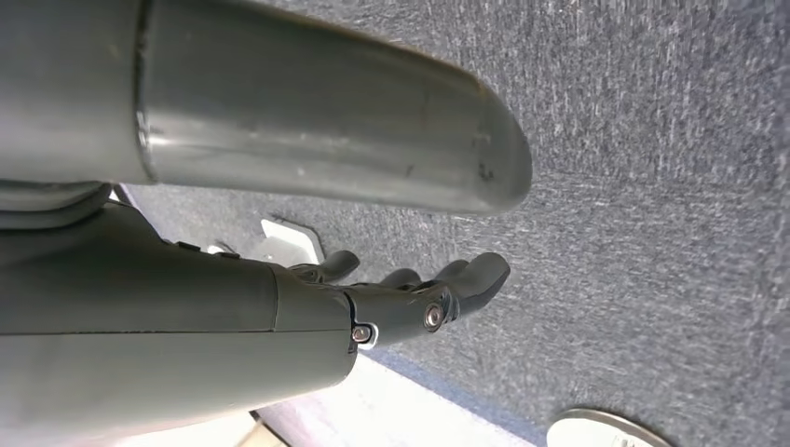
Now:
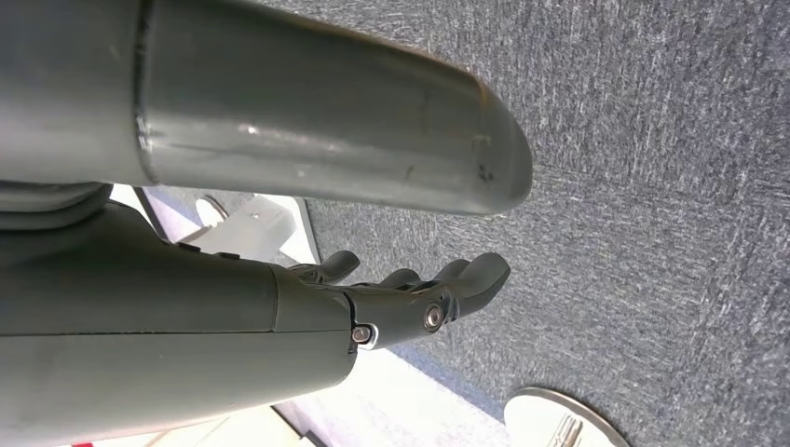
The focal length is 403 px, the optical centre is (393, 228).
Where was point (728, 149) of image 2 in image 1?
[761, 133]
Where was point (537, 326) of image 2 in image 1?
[573, 342]
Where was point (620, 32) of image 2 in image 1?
[629, 28]
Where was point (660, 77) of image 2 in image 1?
[678, 69]
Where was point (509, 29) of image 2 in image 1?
[512, 40]
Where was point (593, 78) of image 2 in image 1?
[606, 78]
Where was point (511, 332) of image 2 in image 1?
[546, 352]
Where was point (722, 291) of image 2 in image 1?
[775, 285]
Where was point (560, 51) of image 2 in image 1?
[568, 56]
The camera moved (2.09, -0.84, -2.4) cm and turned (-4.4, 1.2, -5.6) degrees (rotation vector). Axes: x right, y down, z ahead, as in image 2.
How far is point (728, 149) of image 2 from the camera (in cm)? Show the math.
Same point in image 1: (761, 133)
Lens distortion: small
Without the rotation = (761, 133) rotated by (4.4, -1.2, 5.6) degrees = (761, 138)
Parallax in x = 761 - 728 = 33 px
Pixels from centre = 761 - 393 = 368 px
Depth = (focal length × move right - pixels from centre × move ahead) / parallax = (403 × 2.09 - 368 × (-2.4)) / 33 = (842.27 - (-883.2)) / 33 = 1725.47 / 33 = 52.3 cm
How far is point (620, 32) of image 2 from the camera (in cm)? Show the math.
Same point in image 1: (629, 28)
Lens distortion: small
Without the rotation = (629, 28) rotated by (4.4, -1.2, 5.6) degrees = (647, 16)
Parallax in x = 647 - 620 = 27 px
Pixels from centre = 647 - 393 = 254 px
Depth = (focal length × move right - pixels from centre × move ahead) / parallax = (403 × 2.09 - 254 × (-2.4)) / 27 = (842.27 - (-609.6)) / 27 = 1451.87 / 27 = 53.8 cm
